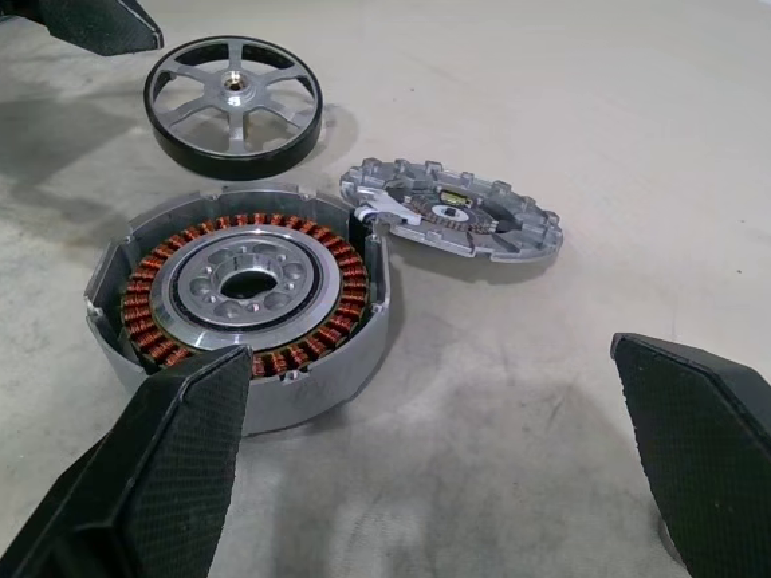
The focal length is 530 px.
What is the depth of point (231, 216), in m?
0.189
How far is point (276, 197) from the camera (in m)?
0.193
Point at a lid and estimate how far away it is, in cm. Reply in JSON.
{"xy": [460, 213], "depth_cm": 20.4}
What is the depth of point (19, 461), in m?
0.139
